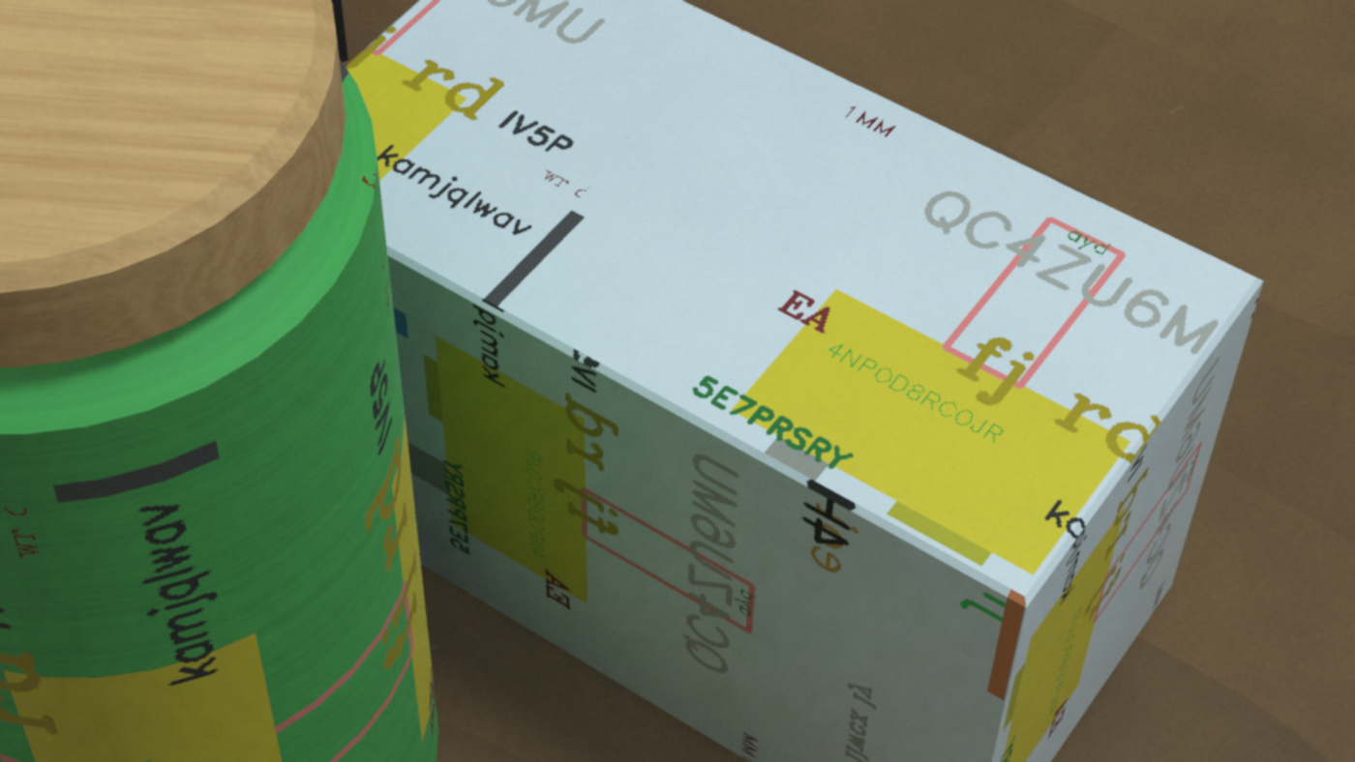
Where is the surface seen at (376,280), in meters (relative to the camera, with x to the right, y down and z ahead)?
(-0.033, -0.011, 0.278)

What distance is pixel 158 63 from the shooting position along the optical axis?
0.834 ft

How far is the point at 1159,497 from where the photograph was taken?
344 millimetres

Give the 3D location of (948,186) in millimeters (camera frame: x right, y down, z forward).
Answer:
(37, -27, 344)

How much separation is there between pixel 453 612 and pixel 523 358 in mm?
68

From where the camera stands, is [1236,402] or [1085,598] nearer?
[1085,598]

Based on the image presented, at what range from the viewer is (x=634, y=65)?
358mm

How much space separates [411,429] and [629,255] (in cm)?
4.9

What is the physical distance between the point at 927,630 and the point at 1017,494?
0.070 ft

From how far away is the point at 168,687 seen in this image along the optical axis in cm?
28.9

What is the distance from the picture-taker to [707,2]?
0.474 metres

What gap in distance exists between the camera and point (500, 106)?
35.2 cm

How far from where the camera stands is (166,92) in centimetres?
25.2

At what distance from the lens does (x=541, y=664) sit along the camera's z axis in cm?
38.1

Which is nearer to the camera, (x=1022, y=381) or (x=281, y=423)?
(x=281, y=423)

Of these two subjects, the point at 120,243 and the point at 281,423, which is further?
the point at 281,423

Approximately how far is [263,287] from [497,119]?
0.324ft
